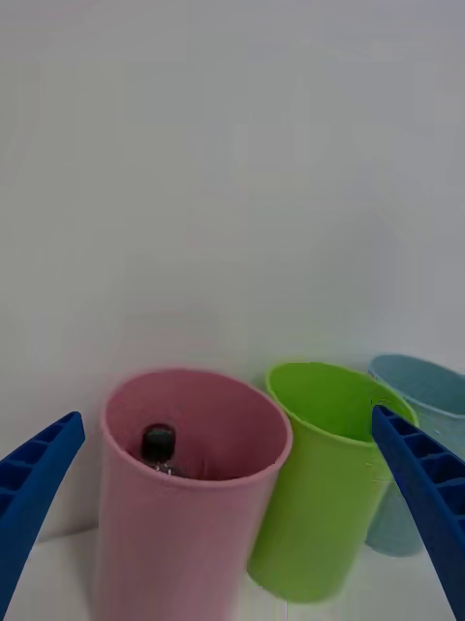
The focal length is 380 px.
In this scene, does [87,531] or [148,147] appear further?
[87,531]

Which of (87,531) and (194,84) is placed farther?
(87,531)

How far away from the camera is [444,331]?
0.649 m

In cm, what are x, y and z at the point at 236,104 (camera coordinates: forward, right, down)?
(36.1, 0.6, -19.8)

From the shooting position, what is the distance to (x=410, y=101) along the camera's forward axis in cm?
44.7

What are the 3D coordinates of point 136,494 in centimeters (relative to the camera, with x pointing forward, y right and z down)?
(27.5, -6.9, 13.2)

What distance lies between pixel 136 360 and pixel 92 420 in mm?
80

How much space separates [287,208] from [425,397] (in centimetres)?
36.2

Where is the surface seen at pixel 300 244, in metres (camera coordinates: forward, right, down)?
(0.441, 0.081, -0.079)

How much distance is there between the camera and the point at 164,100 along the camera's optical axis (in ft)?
1.096

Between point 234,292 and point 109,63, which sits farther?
point 234,292

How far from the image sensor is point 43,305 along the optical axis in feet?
1.116

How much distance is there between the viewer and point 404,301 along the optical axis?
22.24 inches

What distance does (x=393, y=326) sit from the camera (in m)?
0.576

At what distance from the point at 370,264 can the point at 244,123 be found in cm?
24.9

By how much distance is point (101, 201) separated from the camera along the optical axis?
1.095 feet

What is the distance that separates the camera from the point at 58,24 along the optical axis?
0.947 ft

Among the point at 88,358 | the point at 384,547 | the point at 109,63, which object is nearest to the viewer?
the point at 109,63

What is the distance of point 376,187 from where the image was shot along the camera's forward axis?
462 mm

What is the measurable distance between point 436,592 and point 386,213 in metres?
0.476

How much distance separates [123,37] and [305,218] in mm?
243

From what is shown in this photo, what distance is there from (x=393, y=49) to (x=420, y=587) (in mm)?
638

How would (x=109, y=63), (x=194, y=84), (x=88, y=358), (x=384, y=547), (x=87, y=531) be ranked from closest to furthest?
(x=109, y=63) → (x=194, y=84) → (x=88, y=358) → (x=87, y=531) → (x=384, y=547)
